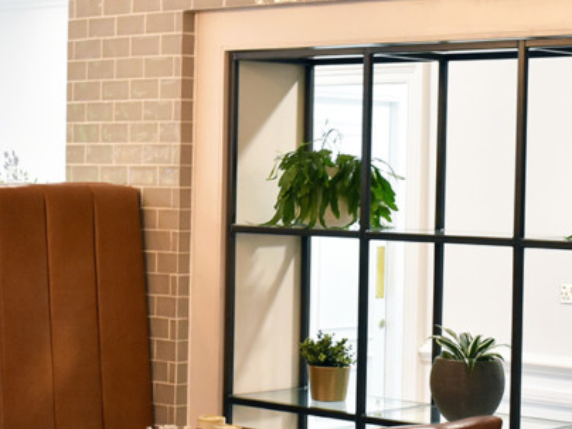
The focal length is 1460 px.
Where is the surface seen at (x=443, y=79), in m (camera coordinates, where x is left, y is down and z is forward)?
(-0.54, -0.47, 5.10)

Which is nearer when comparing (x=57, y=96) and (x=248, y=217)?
(x=248, y=217)

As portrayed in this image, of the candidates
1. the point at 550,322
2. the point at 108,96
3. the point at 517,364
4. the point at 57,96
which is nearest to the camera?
the point at 517,364

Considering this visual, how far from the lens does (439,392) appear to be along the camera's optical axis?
4821 millimetres

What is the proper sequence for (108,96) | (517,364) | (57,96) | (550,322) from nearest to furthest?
(517,364) < (108,96) < (550,322) < (57,96)

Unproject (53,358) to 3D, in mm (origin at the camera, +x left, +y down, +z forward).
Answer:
(822, 511, 5114)

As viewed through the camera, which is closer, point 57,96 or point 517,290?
point 517,290

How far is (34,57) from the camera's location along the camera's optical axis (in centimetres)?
1028

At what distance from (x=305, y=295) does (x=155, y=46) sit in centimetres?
110

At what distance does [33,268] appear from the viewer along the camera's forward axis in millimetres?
5067

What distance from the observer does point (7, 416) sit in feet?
16.2

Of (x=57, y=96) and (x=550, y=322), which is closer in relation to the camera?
(x=550, y=322)

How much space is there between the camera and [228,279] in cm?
535

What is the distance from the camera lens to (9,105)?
1043 cm

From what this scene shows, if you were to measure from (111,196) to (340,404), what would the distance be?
44.4 inches

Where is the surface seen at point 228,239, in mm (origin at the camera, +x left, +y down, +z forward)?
(210, 93, 5337)

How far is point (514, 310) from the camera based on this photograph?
4.71 meters

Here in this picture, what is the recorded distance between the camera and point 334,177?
5.27 m

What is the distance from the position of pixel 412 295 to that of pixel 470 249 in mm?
825

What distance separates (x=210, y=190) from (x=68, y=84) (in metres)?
0.78

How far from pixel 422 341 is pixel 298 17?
4.09 ft

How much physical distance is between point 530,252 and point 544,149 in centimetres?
94

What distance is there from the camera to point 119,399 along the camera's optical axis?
17.5 feet
